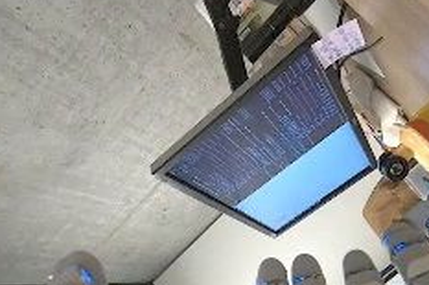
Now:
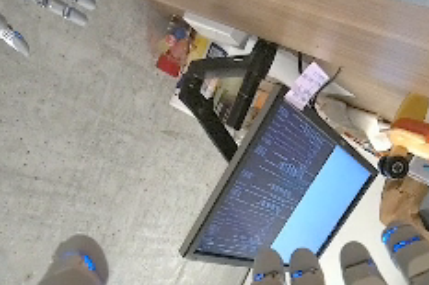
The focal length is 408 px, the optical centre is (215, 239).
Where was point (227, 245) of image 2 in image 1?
[202, 180]
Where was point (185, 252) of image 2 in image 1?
[156, 169]
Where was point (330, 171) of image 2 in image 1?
[330, 146]
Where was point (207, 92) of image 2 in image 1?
[236, 9]
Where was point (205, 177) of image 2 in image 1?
[209, 101]
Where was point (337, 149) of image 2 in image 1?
[346, 126]
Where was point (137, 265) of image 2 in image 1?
[112, 163]
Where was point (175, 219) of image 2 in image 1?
[165, 133]
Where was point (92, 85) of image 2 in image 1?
out of view
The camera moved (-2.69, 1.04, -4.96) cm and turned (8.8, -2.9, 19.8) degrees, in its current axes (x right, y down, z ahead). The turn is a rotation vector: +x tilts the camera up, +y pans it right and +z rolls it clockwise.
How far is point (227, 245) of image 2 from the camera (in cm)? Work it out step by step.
Same point in image 1: (202, 180)
Lens distortion: small, but non-square pixels can throw off triangulation
Estimated depth ~ 91.2 cm
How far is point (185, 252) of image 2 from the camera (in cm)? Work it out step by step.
Same point in image 1: (156, 169)
Lens distortion: small, but non-square pixels can throw off triangulation
Estimated depth ~ 84.4 cm
